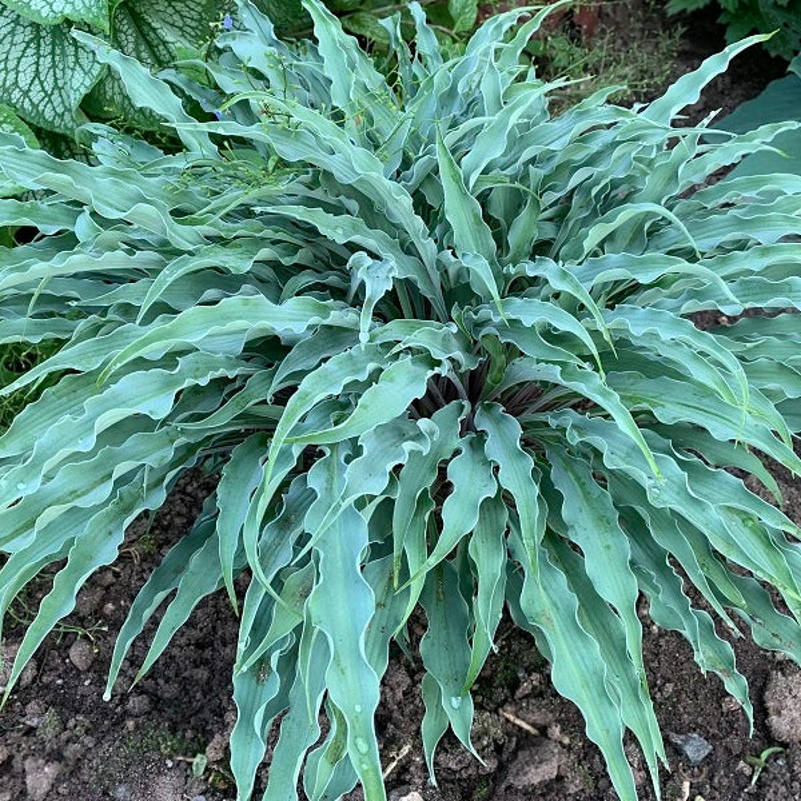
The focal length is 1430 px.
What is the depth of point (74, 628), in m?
0.94
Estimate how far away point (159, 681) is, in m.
0.92
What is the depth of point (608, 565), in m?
0.78
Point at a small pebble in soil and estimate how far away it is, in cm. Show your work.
Pixel: (536, 765)
Edge pixels: (507, 782), (561, 748)
Apparent span = √((561 - 507)² + (782 - 748)²) = 64 px
True span ≈ 3.9 cm
Distance = focal length × true span / apparent span = 1430 × 3.9 / 64 = 87.1 cm
